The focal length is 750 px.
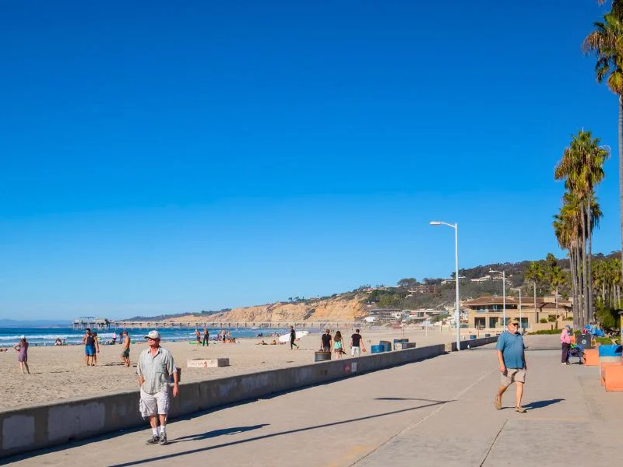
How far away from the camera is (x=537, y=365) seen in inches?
1167

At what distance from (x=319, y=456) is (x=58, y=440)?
3800mm

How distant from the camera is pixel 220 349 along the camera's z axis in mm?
62782

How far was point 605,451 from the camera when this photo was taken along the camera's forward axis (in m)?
9.75

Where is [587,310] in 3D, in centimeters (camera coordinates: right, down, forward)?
(2316, 650, 6255)

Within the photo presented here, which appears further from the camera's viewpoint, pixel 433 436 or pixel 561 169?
pixel 561 169

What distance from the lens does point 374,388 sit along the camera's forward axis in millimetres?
19625

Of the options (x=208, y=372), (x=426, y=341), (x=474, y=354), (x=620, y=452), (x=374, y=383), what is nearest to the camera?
(x=620, y=452)

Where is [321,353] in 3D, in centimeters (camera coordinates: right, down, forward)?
(37, 455, 2852)

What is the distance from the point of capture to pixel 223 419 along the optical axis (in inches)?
530

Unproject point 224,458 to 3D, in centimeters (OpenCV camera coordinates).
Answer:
(-110, 285, 959)

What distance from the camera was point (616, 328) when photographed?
6686 centimetres

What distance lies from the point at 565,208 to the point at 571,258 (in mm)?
12458

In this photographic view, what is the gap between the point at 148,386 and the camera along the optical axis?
10384 mm

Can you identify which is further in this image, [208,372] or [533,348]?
[533,348]

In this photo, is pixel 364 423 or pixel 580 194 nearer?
pixel 364 423

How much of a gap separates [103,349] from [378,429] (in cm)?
5801

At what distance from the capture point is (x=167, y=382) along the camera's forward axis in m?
10.5

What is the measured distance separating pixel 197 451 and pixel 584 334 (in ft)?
111

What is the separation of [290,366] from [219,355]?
3270cm

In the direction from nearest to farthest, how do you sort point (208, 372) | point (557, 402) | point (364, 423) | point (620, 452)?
point (620, 452)
point (364, 423)
point (557, 402)
point (208, 372)

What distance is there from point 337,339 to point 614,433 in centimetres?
2830

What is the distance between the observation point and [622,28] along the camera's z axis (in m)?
26.9
